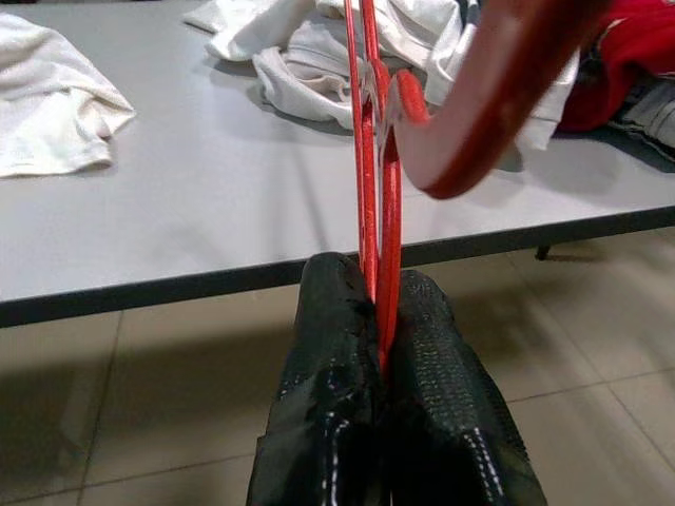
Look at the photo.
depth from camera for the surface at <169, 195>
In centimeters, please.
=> approx. 25.0 centimeters
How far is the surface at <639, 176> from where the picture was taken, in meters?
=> approx. 0.276 meters
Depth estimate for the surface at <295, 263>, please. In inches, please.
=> approx. 8.3 inches
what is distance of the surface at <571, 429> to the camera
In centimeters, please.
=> approx. 84.2 centimeters
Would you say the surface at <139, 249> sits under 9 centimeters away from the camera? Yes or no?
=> no
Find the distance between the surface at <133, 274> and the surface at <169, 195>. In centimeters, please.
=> approx. 6.6 centimeters
